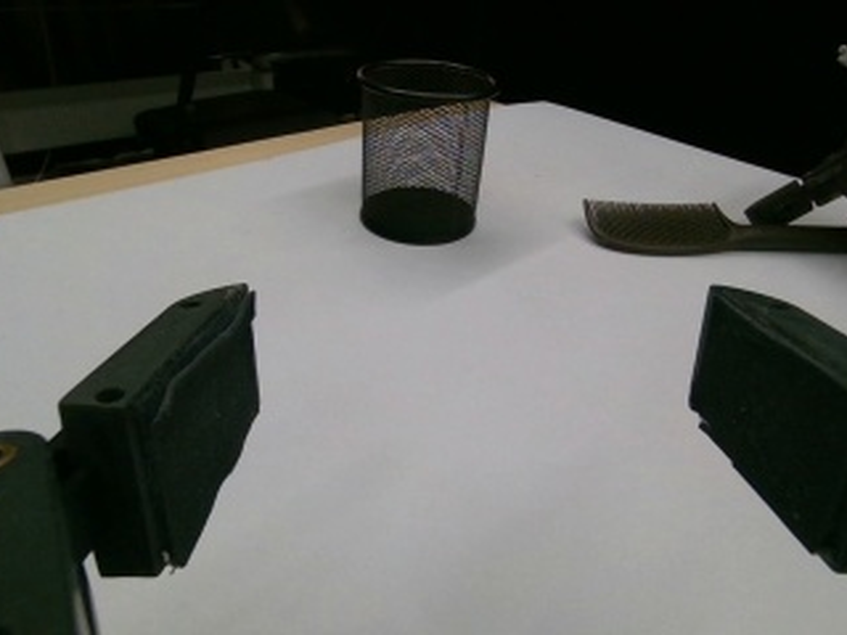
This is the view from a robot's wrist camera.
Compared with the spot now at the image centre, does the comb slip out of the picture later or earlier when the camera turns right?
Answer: Later.
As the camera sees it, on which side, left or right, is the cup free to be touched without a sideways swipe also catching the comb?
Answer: Left.
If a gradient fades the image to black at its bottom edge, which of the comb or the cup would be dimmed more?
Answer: The comb.
